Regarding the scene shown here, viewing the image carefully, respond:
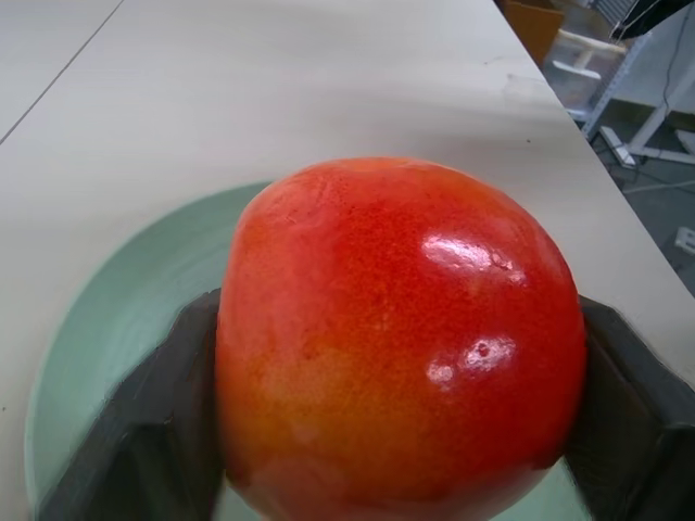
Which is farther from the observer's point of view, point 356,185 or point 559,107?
point 559,107

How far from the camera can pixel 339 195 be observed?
70 millimetres

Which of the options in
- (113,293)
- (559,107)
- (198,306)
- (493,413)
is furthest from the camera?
(559,107)

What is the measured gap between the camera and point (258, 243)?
0.231ft

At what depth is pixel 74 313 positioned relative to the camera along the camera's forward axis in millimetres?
157

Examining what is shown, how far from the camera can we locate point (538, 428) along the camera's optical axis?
0.06 metres

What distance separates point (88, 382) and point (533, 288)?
5.73 inches

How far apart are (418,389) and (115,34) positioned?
37.8 centimetres

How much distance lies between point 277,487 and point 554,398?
44 millimetres

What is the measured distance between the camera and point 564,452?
0.07 m

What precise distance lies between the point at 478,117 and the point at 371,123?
3.55 inches

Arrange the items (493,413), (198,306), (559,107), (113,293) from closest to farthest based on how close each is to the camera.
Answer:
(493,413) < (198,306) < (113,293) < (559,107)

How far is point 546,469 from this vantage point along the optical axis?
7.0cm

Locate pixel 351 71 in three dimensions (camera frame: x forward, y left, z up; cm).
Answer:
(34.2, -0.4, 15.3)

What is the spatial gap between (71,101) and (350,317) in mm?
287

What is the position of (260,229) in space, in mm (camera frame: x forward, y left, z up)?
(72, 14, 5)

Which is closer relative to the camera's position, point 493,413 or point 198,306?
point 493,413

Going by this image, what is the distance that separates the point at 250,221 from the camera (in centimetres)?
7.5

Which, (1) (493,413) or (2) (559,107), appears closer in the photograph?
(1) (493,413)

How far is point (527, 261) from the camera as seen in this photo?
0.230ft

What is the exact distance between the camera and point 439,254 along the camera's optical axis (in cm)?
6.4

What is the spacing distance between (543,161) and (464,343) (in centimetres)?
28.5

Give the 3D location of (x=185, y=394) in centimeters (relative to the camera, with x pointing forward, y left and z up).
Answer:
(6.3, 2.4, -2.0)
